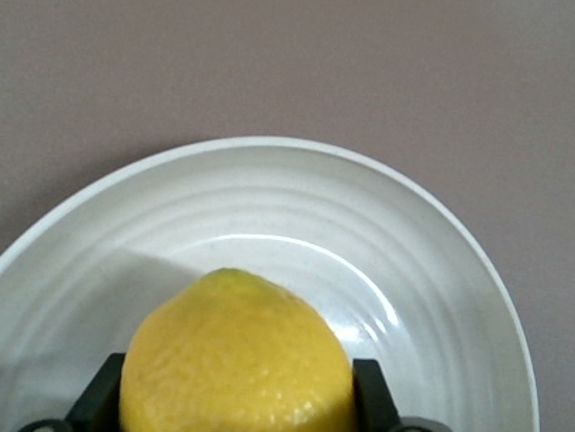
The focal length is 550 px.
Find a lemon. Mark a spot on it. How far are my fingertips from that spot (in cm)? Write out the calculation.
Where the fingertips would meet: pixel (243, 397), depth ≈ 16.4 cm
Lemon: pixel (237, 407), depth ≈ 11.9 cm
Ahead = object depth - fingertip depth = 11.9 - 16.4 = -4.5 cm
Right of the fingertips ≈ 0.2 cm
Down from the fingertips ≈ -1.5 cm
Distance = √(ahead² + right² + down²) = √((-4.5)² + 0.2² + (-1.5)²) = 4.7 cm
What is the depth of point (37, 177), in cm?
16.4
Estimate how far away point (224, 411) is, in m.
0.118
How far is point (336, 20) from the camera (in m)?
0.204
